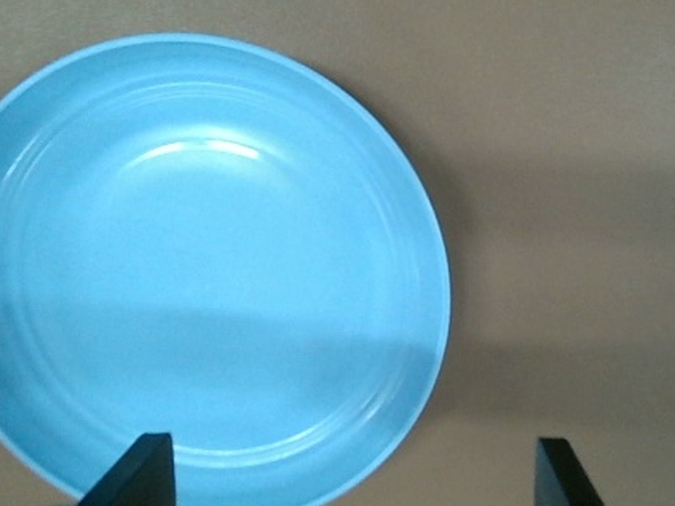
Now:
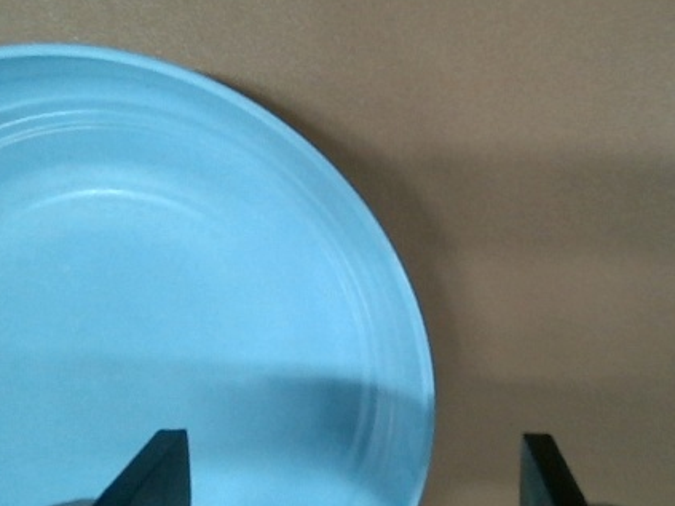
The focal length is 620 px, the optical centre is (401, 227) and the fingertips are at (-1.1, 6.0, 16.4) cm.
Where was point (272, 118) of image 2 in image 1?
[340, 92]
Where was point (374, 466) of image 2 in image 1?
[387, 395]
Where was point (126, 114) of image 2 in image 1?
[223, 85]
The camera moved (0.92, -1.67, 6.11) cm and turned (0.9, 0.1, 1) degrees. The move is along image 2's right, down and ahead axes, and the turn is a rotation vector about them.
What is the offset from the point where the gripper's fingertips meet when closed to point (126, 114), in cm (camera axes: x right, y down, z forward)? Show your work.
Same point in image 1: (223, 85)
Lens distortion: small
Without the rotation = (223, 85) rotated by (-0.9, -0.1, -1) degrees = (220, 98)
Disparity in x = 220 - 126 = 94 px
Pixels from centre = 220 - 401 = -181 px
Depth = (focal length * move right - pixels from centre * move ahead) / disparity = (620 * 0.92 - (-181) * 6.11) / 94 = (570.4 - (-1105.91)) / 94 = 1676.31 / 94 = 17.8 cm
Right of the camera = (x - centre x) * depth / focal length = (126 - 401) * 17.8 / 620 = -7.9 cm
Down from the camera = (y - centre y) * depth / focal length = (114 - 227) * 17.8 / 620 = -3.2 cm
Offset = (right, down, depth) - fingertips = (-7.9, -3.2, 17.8) - (-1.1, 6.0, 16.4) = (-6.8, -9.2, 1.4) cm
Between the fingers? no
